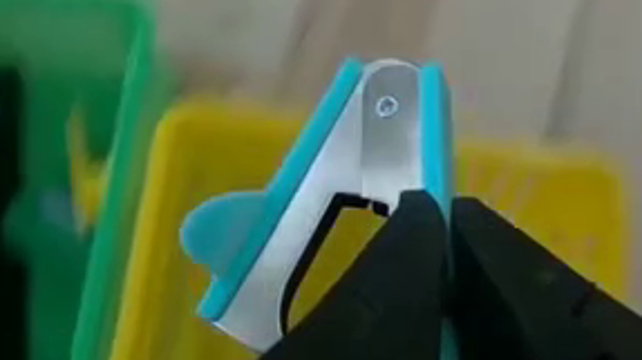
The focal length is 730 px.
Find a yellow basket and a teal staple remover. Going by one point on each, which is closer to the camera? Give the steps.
Yellow basket: pixel (220, 141), depth ≈ 21.0 cm
Teal staple remover: pixel (367, 153), depth ≈ 12.2 cm
Comparison: 12.2 < 21.0
Closer: teal staple remover
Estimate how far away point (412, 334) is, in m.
0.066
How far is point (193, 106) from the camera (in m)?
0.207
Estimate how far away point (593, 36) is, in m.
0.259
